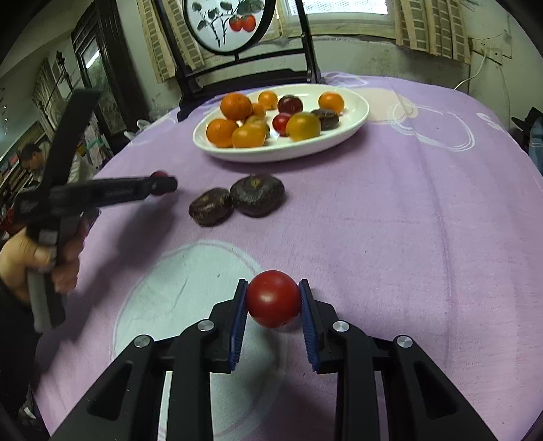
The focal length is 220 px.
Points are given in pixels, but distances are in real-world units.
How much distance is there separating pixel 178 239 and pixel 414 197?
224mm

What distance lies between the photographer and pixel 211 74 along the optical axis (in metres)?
1.026

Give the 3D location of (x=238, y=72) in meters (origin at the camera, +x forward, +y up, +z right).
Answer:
(0.982, 0.831, -0.186)

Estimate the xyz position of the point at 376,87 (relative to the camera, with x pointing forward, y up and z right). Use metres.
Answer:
(0.344, 0.280, 0.215)

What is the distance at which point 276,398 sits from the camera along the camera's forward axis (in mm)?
92

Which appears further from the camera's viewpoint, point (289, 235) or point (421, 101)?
point (421, 101)

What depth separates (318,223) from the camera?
170 mm

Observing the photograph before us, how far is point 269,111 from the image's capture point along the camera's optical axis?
1.129 ft

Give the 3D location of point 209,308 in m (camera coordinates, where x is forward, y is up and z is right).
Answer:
(0.140, -0.063, -0.045)

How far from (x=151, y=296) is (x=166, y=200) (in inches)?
5.02

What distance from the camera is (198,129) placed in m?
0.294

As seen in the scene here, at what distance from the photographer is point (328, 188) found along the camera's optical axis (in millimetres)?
194

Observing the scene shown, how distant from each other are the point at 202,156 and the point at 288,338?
270mm

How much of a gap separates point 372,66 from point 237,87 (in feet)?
2.402

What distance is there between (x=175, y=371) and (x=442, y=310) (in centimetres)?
15.0

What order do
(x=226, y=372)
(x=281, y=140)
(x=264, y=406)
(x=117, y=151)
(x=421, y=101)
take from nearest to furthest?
1. (x=226, y=372)
2. (x=264, y=406)
3. (x=281, y=140)
4. (x=421, y=101)
5. (x=117, y=151)

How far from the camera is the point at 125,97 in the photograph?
1.072 metres

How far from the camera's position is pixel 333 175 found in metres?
0.205

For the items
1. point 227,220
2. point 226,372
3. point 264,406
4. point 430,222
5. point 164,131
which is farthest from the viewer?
point 164,131

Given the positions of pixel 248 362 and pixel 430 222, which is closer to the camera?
pixel 248 362

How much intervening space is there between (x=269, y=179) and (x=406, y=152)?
0.538 feet

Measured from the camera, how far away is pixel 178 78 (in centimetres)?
44.5
